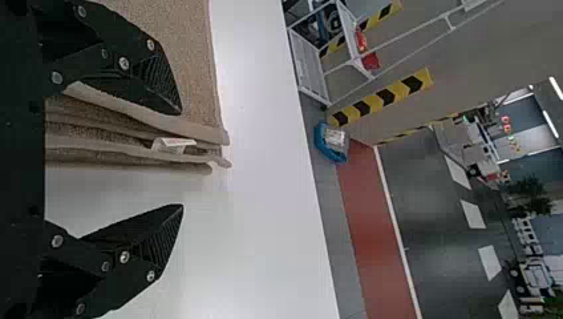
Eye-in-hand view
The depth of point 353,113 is 220.1 centimeters.
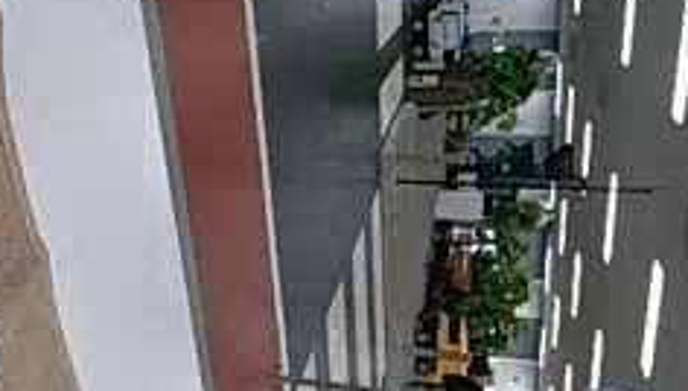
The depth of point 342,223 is 511.3 centimeters.
